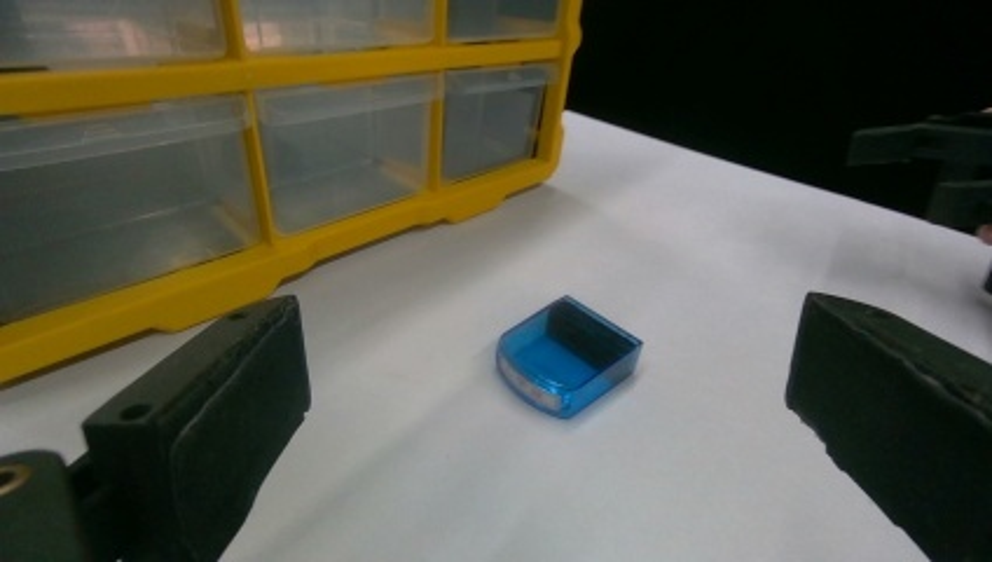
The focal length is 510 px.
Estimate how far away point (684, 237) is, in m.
0.397
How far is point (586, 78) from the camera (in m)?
0.803
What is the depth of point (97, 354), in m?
0.233
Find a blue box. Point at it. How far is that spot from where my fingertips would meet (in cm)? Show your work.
Where the fingertips would meet: pixel (539, 315), depth ≈ 11.4 cm
Blue box: pixel (567, 352), depth ≈ 25.6 cm
Forward = object depth - fingertip depth = 25.6 - 11.4 = 14.2 cm
Right of the fingertips ≈ 2.6 cm
Down from the fingertips ≈ 2.8 cm
Straight-line distance = √(forward² + right² + down²) = √(14.2² + 2.6² + 2.8²) = 14.7 cm
